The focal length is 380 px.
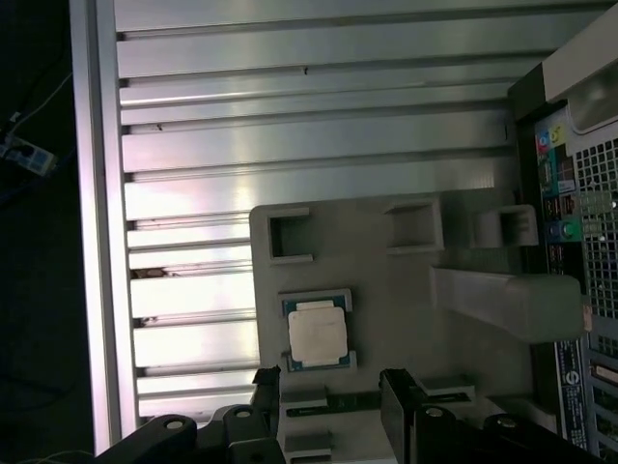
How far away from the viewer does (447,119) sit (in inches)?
12.45

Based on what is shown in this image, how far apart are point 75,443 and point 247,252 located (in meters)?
1.15

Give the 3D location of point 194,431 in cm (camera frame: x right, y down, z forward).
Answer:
(-3.0, 5.2, 10.1)

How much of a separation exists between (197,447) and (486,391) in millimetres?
276

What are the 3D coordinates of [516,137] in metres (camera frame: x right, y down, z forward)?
(0.166, -0.079, 0.303)

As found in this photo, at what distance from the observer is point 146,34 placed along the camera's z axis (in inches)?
12.48

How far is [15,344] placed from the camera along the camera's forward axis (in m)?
1.08

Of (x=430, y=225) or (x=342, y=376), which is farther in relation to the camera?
(x=342, y=376)

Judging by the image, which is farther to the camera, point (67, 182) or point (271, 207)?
point (67, 182)

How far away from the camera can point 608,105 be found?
22.8 cm

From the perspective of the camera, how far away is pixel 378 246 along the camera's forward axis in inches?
12.02

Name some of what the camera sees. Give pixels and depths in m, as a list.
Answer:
- cpu [318, 333]: 0.287 m

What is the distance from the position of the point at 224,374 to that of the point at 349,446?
11.4 centimetres

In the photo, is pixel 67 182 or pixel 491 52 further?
pixel 67 182

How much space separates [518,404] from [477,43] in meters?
0.29

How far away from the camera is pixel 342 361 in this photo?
0.954 feet

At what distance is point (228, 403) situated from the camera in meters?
0.31

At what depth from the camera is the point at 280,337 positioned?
0.30 m
